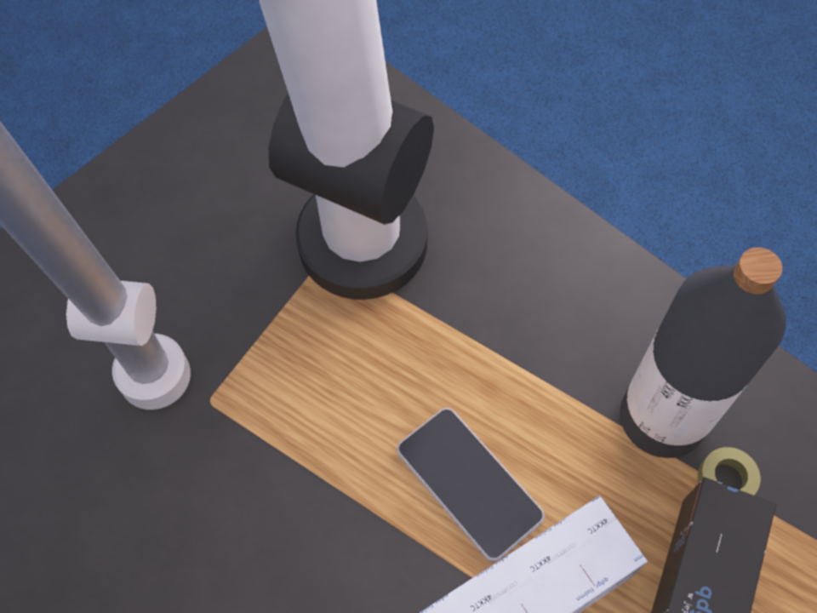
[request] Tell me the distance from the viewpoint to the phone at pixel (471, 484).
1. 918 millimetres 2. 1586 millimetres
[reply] 1
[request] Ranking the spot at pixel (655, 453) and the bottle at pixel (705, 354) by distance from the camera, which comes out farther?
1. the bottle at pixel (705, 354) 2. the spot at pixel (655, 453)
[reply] 2
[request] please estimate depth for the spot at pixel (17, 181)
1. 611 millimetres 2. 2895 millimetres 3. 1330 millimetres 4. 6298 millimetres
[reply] 1
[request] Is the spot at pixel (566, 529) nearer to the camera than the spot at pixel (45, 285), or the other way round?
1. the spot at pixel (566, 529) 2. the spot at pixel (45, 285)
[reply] 1
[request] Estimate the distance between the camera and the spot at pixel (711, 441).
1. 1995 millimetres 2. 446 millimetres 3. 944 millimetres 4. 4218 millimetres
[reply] 3
